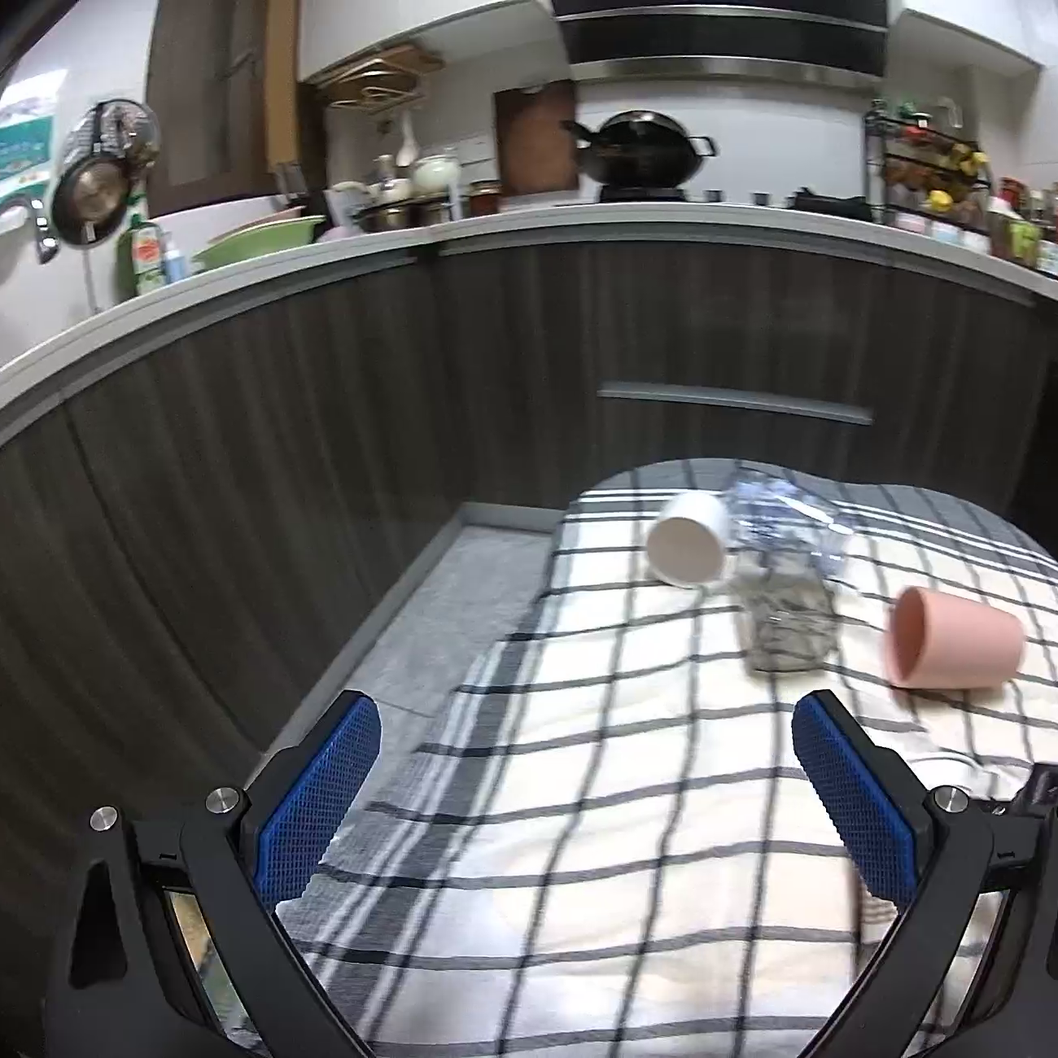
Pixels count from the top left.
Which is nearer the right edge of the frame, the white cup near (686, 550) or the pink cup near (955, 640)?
the pink cup
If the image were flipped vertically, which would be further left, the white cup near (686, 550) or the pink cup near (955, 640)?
the white cup
